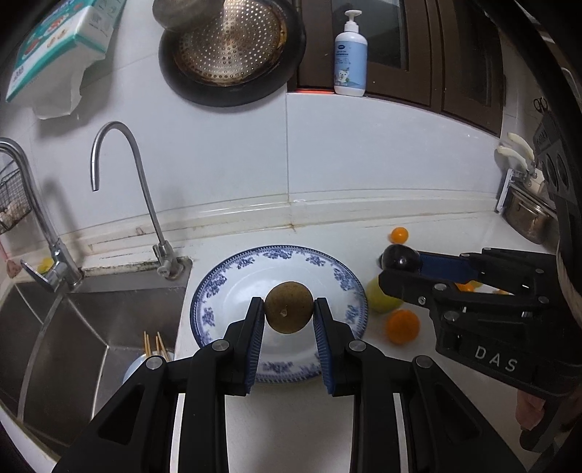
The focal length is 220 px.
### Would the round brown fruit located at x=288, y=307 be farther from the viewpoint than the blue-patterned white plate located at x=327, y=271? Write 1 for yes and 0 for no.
0

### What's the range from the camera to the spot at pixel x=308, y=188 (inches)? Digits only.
16.0

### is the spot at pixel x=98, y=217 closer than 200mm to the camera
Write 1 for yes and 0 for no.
0

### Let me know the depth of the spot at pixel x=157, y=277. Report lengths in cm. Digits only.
34.0

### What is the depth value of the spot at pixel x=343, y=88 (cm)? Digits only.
31.6

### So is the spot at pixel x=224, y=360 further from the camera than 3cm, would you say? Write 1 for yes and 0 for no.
1

